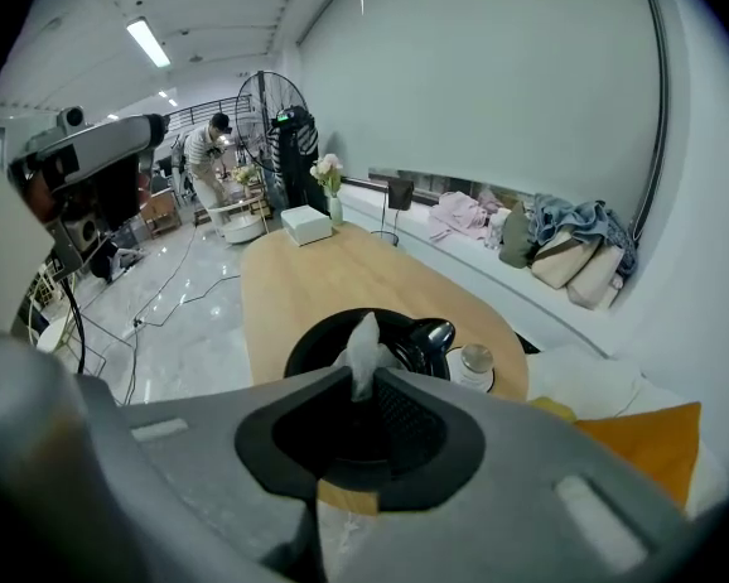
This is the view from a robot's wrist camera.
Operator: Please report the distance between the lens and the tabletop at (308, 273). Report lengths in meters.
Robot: 0.515 meters.
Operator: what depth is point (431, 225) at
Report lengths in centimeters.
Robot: It's roughly 91.0 centimeters from the lens.
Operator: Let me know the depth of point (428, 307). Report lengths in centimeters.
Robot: 39.6 centimeters or so.
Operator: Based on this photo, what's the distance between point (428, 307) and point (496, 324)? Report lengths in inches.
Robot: It's about 5.8 inches.
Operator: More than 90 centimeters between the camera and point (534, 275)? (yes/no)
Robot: No
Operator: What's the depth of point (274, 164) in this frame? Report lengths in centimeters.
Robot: That's 156.2 centimeters.
